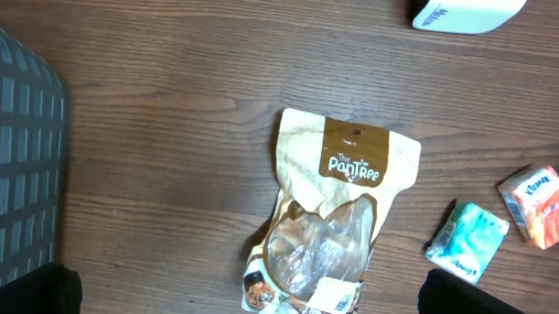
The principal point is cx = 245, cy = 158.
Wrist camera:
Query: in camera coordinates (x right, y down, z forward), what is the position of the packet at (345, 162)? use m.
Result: 0.098, 0.004, 0.353
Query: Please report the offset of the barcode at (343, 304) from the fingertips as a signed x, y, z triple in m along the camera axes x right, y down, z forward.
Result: 0.103, 0.119, 0.278
